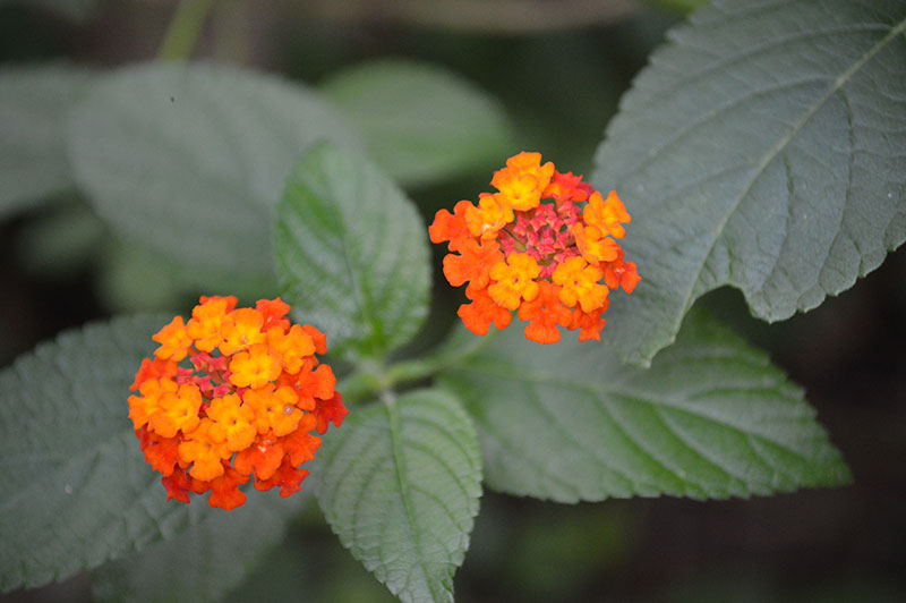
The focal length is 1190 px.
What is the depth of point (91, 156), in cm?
18.9
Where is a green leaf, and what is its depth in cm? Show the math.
Location: (638, 418)
Edges: (441, 381), (838, 452)
Size in pixels = √((838 - 441)² + (452 - 381)²) = 403 px
Actual size ≈ 5.3 cm
Distance from the camera = focal length · actual size / size in pixels = 1190 · 5.3 / 403 = 15.7 cm
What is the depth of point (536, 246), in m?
0.138
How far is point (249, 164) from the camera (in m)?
0.191
